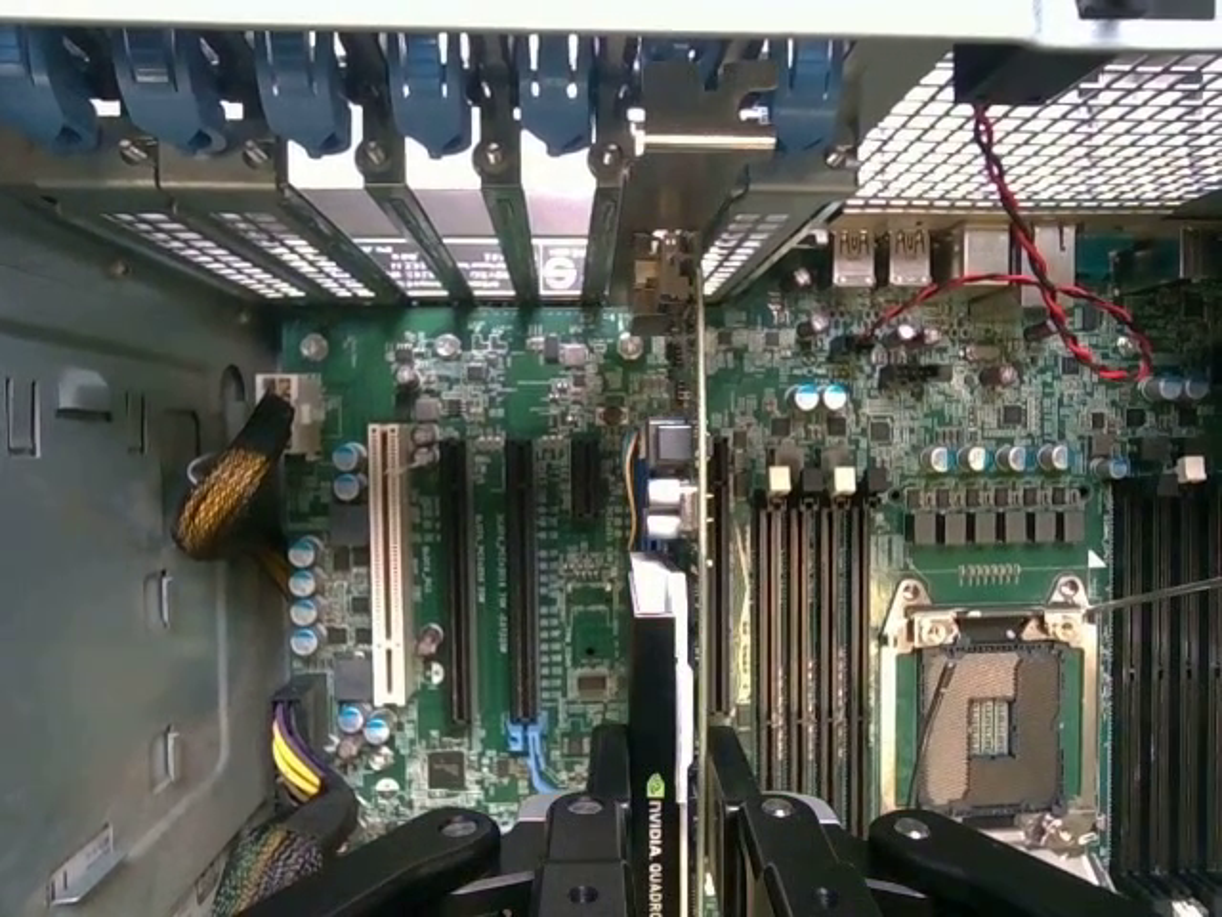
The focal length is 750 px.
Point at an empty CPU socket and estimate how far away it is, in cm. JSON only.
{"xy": [993, 726], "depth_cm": 25.2}
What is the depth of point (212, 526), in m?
0.172
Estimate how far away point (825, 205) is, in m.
0.144
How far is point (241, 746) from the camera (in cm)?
21.8
